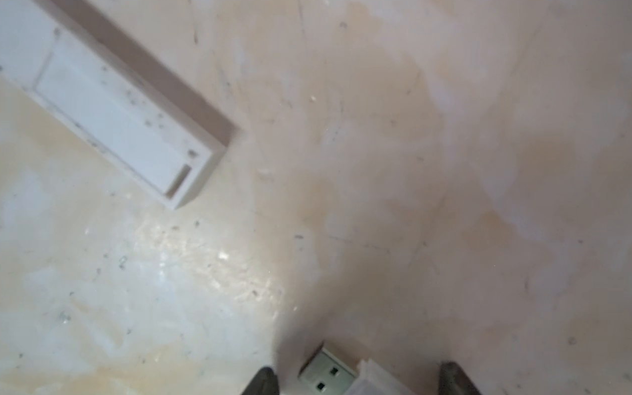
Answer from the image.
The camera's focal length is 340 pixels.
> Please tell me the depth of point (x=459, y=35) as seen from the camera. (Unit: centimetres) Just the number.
7
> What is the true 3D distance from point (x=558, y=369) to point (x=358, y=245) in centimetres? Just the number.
7
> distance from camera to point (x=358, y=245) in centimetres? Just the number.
9
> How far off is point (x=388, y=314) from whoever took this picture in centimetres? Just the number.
9
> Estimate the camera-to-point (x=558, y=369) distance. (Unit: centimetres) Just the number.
9
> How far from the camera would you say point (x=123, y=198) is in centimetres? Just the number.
10
